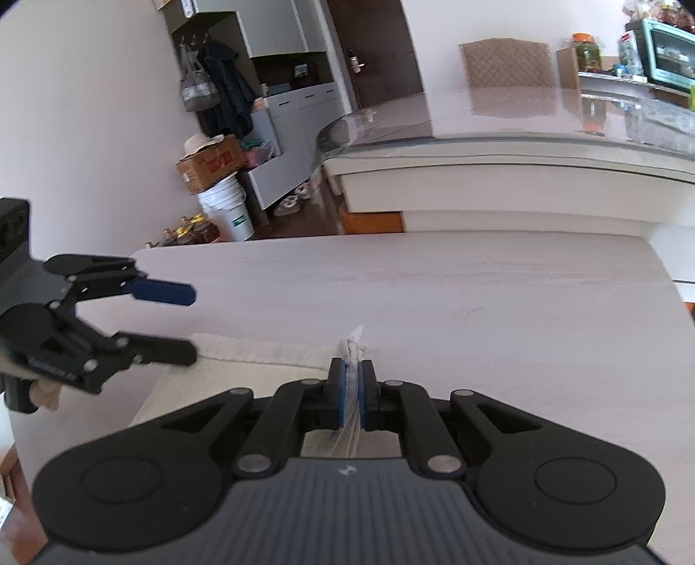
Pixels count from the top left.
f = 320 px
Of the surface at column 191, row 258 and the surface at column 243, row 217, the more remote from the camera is the surface at column 243, row 217.
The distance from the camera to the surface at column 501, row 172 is 223 millimeters.
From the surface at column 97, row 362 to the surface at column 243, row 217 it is 2192 millimeters.
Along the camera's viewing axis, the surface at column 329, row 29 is 2526 millimeters out.
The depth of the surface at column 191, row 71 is 1717 millimeters.
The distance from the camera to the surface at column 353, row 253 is 304 millimeters.
